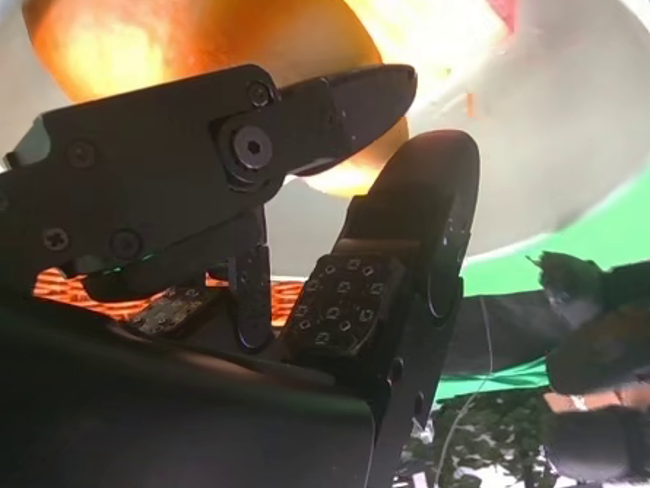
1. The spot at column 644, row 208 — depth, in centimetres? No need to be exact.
49
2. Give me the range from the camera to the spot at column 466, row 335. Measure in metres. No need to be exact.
1.04
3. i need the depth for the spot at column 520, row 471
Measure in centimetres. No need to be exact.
414
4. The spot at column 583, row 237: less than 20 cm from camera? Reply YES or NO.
NO.
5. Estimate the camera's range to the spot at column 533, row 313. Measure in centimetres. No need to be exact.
110
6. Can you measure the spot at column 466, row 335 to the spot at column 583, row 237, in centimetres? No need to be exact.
51
